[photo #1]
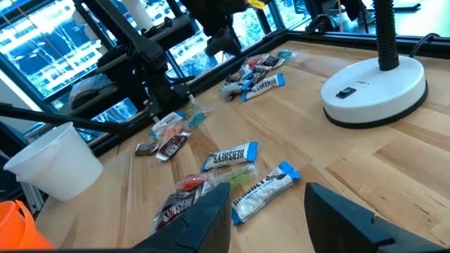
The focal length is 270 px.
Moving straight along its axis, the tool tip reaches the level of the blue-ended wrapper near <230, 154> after 10.4 in.
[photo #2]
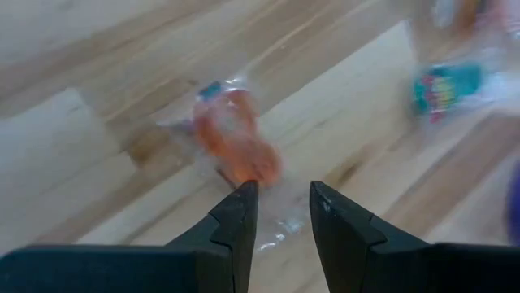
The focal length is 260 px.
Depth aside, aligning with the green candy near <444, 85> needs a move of 3.3 in right and 1.6 in up.
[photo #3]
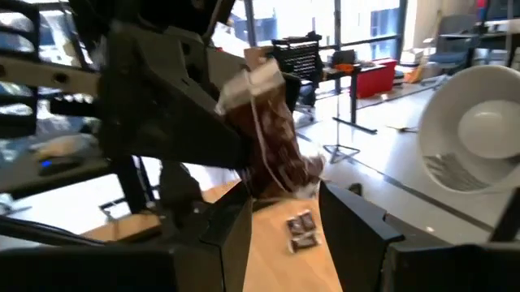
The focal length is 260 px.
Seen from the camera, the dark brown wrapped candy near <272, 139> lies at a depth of 3.4 in.
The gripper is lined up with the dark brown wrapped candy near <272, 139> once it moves 0.3 in left and 1.1 in up.
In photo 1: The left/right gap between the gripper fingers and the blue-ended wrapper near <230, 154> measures 1.3 in left.
